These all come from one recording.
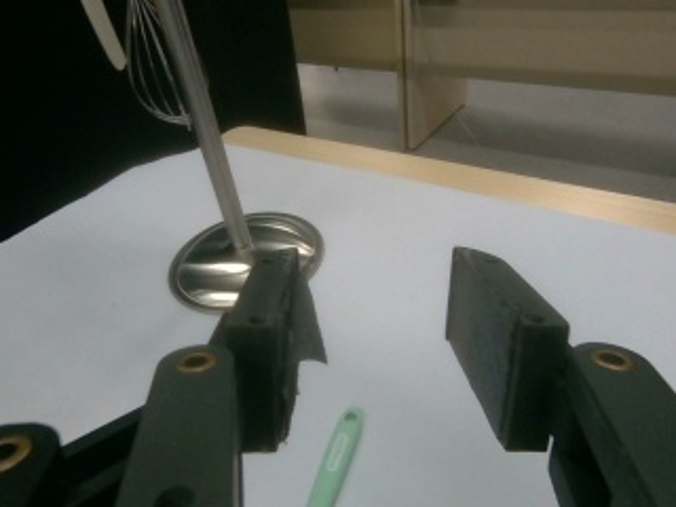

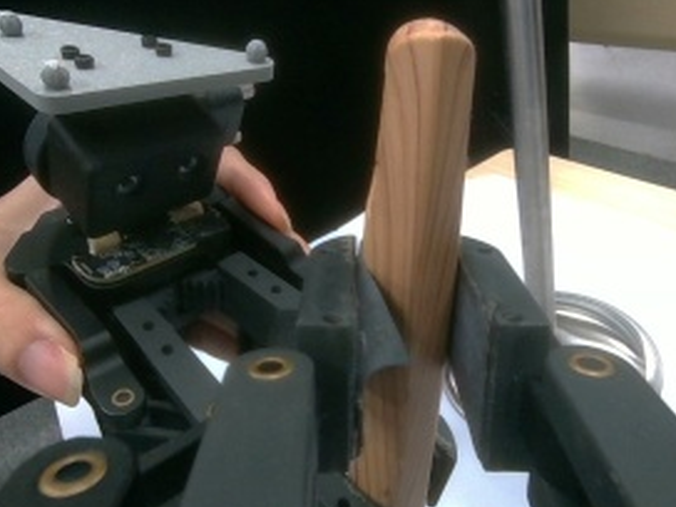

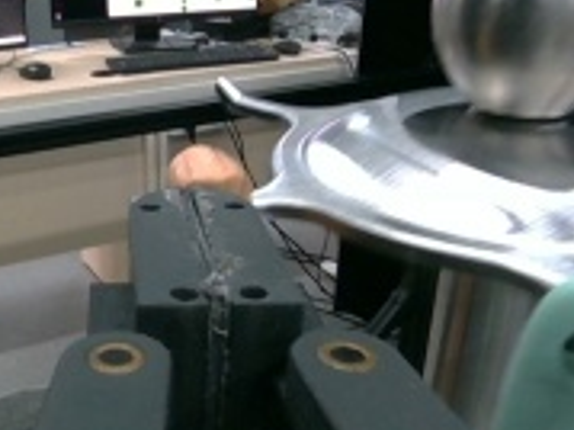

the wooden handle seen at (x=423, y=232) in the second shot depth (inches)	3.4
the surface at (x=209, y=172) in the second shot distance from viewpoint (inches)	7.1
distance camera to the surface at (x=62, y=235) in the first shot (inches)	19.7
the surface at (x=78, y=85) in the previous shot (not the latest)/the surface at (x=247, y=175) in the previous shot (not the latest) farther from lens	surface at (x=247, y=175) in the previous shot (not the latest)
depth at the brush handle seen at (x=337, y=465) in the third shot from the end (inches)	10.4
